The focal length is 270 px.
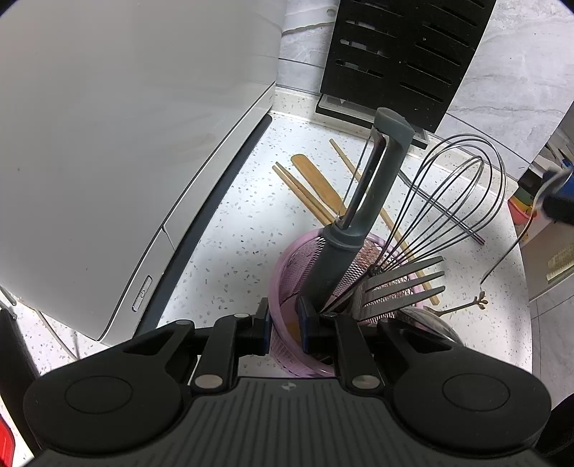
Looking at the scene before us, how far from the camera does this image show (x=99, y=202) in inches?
4.32

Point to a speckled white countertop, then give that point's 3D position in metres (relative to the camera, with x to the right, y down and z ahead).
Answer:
(230, 230), at (-0.058, -0.010, 0.266)

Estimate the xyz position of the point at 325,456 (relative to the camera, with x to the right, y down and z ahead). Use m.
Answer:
(0.007, 0.040, 0.038)

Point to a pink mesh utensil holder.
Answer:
(291, 273)

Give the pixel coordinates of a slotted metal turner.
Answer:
(402, 287)

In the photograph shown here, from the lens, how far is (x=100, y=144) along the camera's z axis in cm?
9.7

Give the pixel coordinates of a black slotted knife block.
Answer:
(402, 54)

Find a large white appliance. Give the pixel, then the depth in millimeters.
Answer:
(118,144), 110 millimeters

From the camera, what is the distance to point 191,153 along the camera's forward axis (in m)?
0.19

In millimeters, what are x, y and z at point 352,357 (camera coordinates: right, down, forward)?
(18, 33, 70)

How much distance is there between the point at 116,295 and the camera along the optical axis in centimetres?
14.4

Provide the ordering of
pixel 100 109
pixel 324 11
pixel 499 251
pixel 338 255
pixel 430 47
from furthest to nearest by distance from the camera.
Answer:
pixel 499 251 > pixel 324 11 > pixel 430 47 > pixel 338 255 > pixel 100 109

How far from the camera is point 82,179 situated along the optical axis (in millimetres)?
93

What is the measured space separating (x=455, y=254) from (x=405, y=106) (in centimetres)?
19.5

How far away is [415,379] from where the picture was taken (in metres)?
0.06

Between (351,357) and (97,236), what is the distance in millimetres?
131

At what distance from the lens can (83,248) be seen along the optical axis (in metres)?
0.11

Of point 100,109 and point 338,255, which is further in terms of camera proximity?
point 338,255

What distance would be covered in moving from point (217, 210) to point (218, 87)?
5.09 inches

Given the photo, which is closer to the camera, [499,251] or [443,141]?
[499,251]

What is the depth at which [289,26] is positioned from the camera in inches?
10.77

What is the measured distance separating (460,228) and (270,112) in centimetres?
33.1

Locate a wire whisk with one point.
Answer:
(452, 201)
